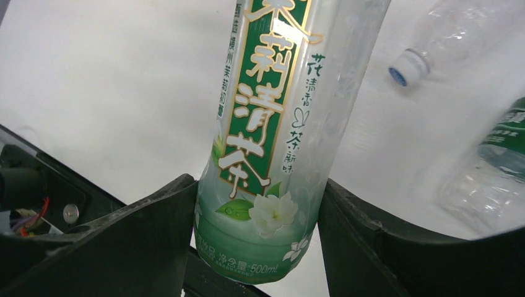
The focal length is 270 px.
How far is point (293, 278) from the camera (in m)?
0.31
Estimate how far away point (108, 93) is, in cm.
40.6
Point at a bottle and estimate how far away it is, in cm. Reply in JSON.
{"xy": [303, 40], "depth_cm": 8.6}
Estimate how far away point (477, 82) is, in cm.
27.2
